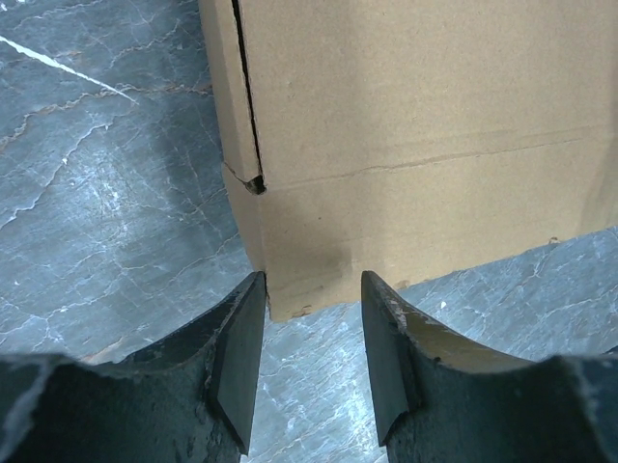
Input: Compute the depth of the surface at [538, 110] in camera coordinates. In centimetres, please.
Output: 15.9 centimetres
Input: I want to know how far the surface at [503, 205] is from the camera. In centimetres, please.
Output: 17.2 centimetres
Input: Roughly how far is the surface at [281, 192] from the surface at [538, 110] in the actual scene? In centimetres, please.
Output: 11.7 centimetres
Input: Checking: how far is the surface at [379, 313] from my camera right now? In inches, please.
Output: 4.1 inches
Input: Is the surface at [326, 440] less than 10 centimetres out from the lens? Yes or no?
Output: no
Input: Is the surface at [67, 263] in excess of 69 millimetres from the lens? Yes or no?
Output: yes
